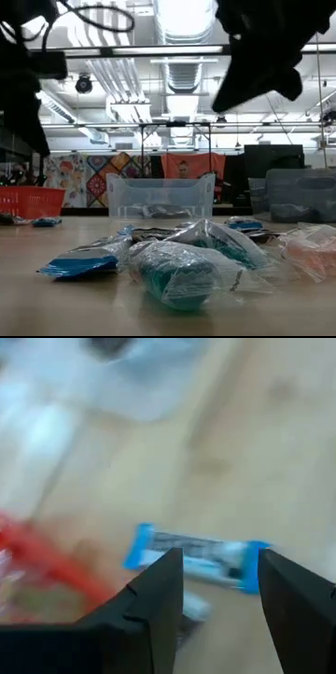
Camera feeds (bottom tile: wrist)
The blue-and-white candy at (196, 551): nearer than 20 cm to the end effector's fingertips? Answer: yes
